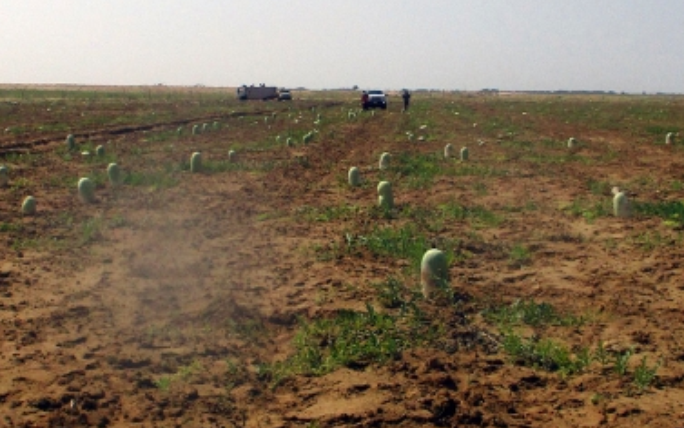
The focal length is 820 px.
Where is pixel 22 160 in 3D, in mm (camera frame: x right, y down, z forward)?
(-7579, -1271, 19434)

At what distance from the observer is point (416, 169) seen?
17574 mm

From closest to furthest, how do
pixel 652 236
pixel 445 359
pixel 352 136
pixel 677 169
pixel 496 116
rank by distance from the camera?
pixel 445 359
pixel 652 236
pixel 677 169
pixel 352 136
pixel 496 116

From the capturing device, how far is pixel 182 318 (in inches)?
287

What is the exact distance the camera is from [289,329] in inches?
277

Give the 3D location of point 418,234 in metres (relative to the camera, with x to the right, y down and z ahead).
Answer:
(0.97, 0.27, 10.49)

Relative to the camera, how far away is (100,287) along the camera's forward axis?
832 cm

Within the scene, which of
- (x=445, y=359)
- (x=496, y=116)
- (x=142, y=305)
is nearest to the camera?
(x=445, y=359)

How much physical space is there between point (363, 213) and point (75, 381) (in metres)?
7.01

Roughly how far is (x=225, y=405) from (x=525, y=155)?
1686 centimetres

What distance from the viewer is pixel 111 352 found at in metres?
6.42

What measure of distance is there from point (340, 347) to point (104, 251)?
4.52 m

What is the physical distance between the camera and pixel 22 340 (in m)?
6.73

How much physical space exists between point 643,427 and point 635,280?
11.8ft

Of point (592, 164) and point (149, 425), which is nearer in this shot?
point (149, 425)

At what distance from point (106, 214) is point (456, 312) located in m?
6.85

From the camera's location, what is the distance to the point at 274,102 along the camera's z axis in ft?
219

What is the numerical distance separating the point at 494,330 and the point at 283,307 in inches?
77.0

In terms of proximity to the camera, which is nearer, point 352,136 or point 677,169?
point 677,169

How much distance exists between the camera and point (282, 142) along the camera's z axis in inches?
989

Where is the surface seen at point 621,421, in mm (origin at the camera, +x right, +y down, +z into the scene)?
(1700, 1264, 5028)

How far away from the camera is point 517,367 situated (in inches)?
237

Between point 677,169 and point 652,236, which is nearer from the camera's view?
point 652,236
